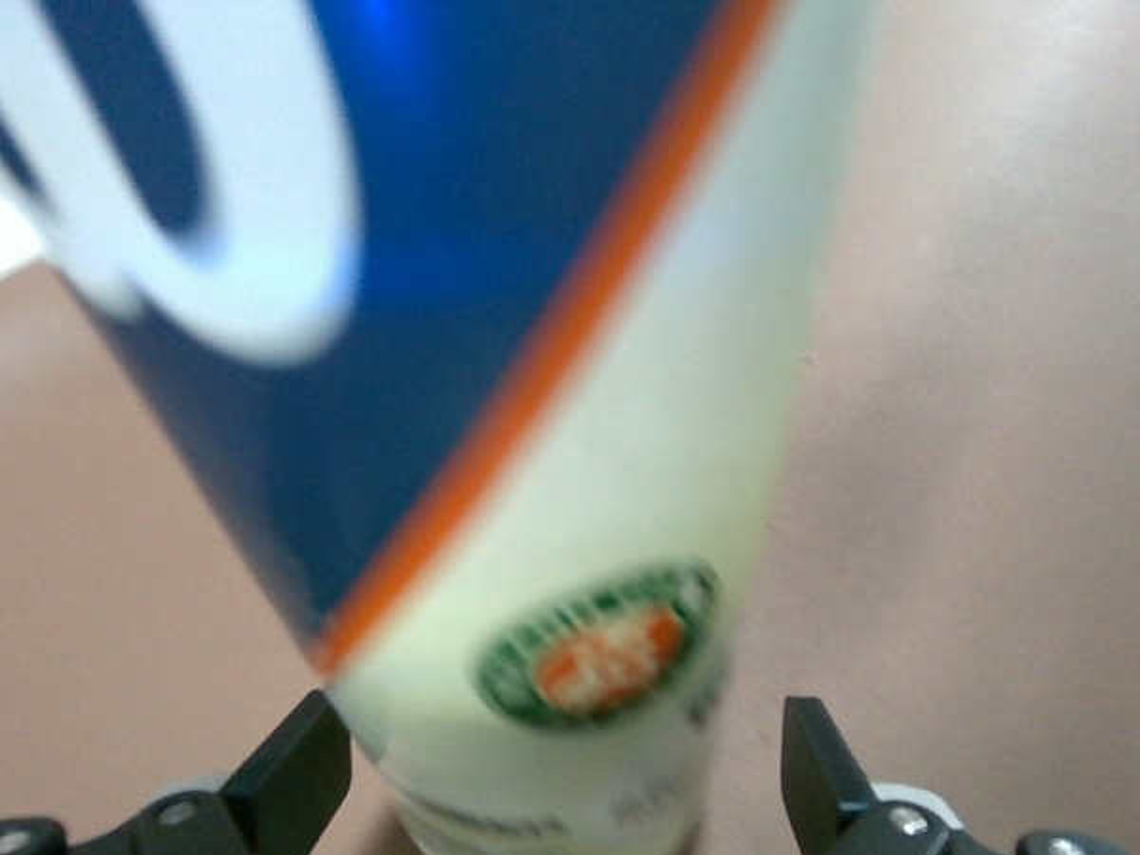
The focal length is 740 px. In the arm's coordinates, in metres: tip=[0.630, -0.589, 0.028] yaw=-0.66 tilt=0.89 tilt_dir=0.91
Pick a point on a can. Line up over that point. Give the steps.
Can: pixel (513, 420)
Spot straight below the gripper: (574, 786)
Error right in the image ≈ 0.004 m
Error up in the image ≈ -0.028 m, after correcting for the viewing angle (in raw pixels, the point is above the landing spot)
Image right, in the arm's axes = (cos(yaw), sin(yaw)) = (cos(-0.66), sin(-0.66)) = (0.790, -0.613)
Image up, in the arm's axes = (-sin(yaw), cos(yaw)) = (0.613, 0.790)
Move = error right × image right + error up × image up = 0.004 × (0.790, -0.613) + (-0.028) × (0.613, 0.790) = (-0.014, -0.025) m
New position = tip + move = (0.630, -0.589) + (-0.014, -0.025) = (0.616, -0.614) m
Distance to move = √((-0.014)² + (-0.025)²) = 0.029 m
Lined up to begin with (within 0.02 m)? 0.029 ≥ 0.02, so no
